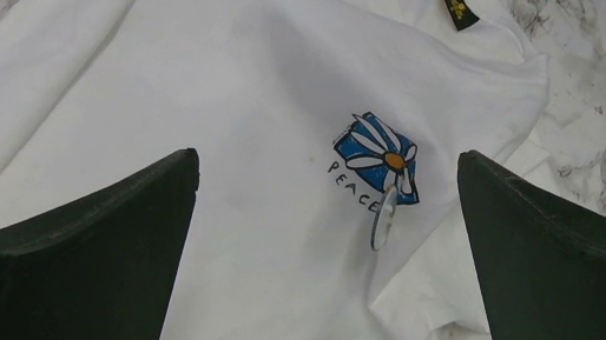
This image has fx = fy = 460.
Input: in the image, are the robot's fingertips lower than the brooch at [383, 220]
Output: No.
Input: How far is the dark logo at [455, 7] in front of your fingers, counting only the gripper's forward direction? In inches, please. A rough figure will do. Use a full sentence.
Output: For the fingertips to be even with the dark logo at [455, 7], the arm must advance 9 in.
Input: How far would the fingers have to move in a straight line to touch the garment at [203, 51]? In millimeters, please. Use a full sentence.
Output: The garment at [203, 51] is located 230 mm from the end effector's fingertips.
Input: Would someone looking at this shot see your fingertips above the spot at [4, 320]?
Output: Yes.
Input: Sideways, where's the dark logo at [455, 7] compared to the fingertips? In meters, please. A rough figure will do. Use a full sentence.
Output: Taken left-right from the claw, the dark logo at [455, 7] is located 0.10 m to the right.
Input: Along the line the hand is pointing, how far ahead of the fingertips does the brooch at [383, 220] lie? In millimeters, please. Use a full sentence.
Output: To be level with the brooch at [383, 220], the gripper must still advance 49 mm.
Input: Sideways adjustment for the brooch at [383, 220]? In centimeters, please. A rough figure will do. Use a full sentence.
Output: Taken left-right from the claw, the brooch at [383, 220] is located 3 cm to the right.
